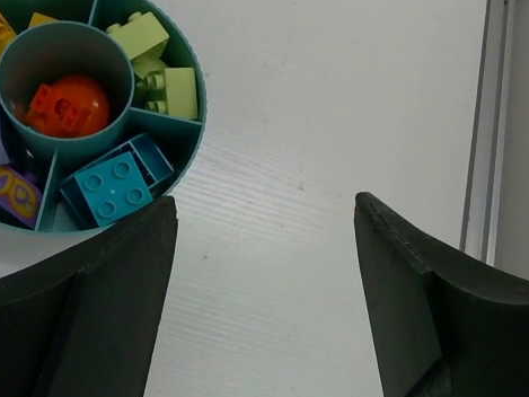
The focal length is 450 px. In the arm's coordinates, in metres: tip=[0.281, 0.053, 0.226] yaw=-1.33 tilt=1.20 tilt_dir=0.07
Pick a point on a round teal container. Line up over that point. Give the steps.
Round teal container: pixel (73, 44)
Spot straight below the gripper: (170, 247)
Gap right in the picture ≈ -0.073 m
Gap up in the picture ≈ 0.098 m
Picture right, in the arm's axes = (cos(yaw), sin(yaw)) = (cos(-1.33), sin(-1.33)) = (0.238, -0.971)
Picture up, in the arm's axes = (-sin(yaw), cos(yaw)) = (0.971, 0.238)
Move = gap right × picture right + gap up × picture up = -0.073 × (0.238, -0.971) + 0.098 × (0.971, 0.238) = (0.078, 0.094) m
Target = tip + move = (0.281, 0.053) + (0.078, 0.094) = (0.359, 0.147) m
Length of the move = √(0.078² + 0.094²) = 0.122 m
Lined up already (within 0.02 m)? 0.122 ≥ 0.02, so no
